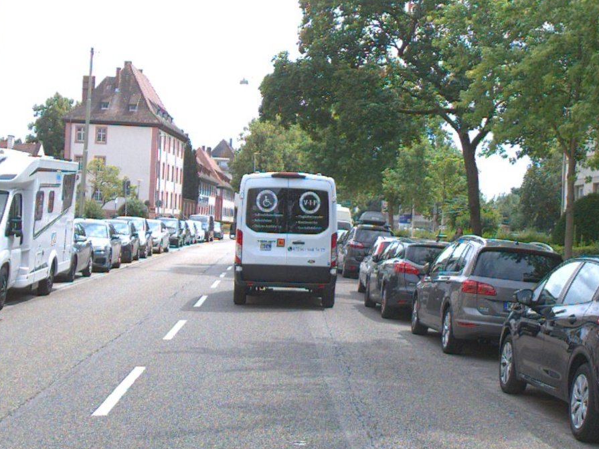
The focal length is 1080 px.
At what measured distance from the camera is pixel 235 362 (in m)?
12.2

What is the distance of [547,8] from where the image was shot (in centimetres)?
2589

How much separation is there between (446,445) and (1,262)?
1252 cm

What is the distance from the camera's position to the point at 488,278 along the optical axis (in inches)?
563

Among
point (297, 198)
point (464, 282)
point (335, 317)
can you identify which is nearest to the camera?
point (464, 282)

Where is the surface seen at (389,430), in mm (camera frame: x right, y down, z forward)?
(694, 1514, 8335)

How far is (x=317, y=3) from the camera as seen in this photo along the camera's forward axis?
37.8m

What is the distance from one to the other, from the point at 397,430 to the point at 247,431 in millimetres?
1158

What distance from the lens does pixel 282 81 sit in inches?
1479

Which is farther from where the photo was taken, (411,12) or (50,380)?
(411,12)

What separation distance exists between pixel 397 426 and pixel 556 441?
4.06 ft

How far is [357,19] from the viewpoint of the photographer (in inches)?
1655

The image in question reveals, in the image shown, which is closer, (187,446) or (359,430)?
(187,446)

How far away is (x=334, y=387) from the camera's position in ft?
34.3

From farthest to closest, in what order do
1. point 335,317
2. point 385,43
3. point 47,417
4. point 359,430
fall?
point 385,43, point 335,317, point 47,417, point 359,430

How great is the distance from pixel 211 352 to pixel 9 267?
296 inches

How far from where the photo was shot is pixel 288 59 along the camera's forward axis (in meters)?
37.7

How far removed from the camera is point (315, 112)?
40.6m

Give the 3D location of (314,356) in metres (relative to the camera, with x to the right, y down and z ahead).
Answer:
(0.18, 1.50, 12.91)

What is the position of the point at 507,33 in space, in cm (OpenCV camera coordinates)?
(550, -481, 2859)

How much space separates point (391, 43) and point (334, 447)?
31.7 meters

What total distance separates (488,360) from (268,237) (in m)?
6.76

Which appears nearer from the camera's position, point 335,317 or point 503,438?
point 503,438
